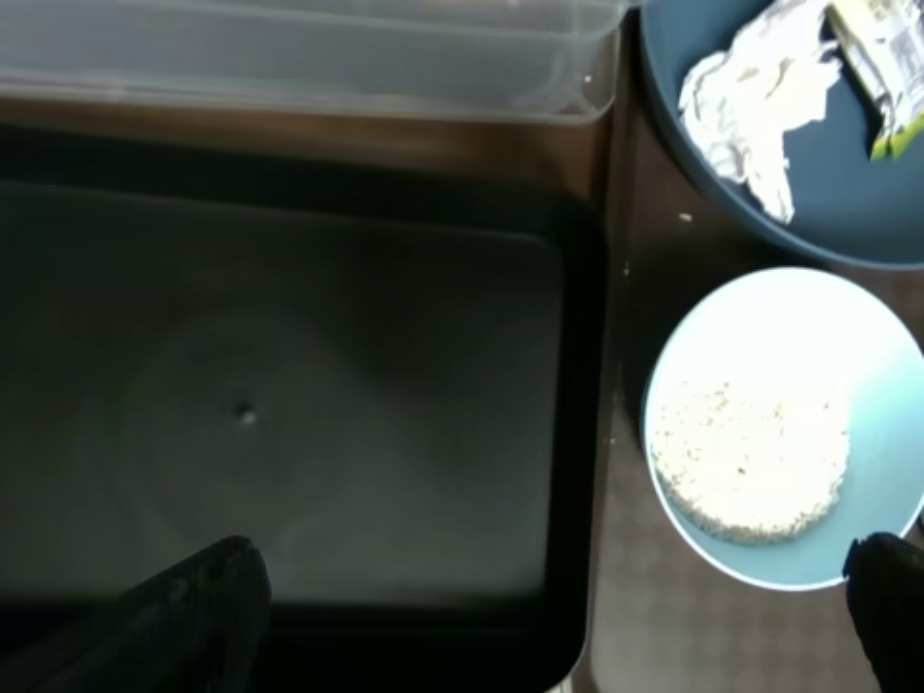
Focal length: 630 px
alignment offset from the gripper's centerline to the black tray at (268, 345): left 11.3 centimeters, down 3.7 centimeters
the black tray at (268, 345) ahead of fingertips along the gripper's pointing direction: 15.3 centimeters
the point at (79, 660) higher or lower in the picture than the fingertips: lower
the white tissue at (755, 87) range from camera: 26.1 centimeters
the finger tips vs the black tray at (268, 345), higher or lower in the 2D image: lower
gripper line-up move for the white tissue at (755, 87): right 8.5 centimeters, up 5.5 centimeters
